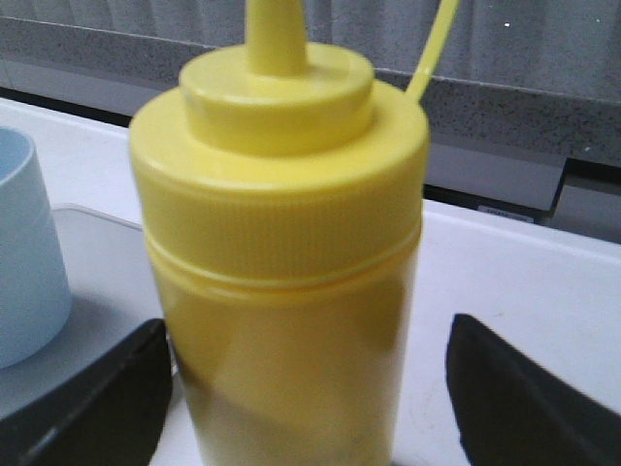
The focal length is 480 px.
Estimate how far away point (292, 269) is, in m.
0.084
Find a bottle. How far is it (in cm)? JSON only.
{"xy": [282, 223], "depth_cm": 7.8}
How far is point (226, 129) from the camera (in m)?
0.083
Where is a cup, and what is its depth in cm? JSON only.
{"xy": [24, 282], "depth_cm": 18.5}
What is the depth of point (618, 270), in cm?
30.3
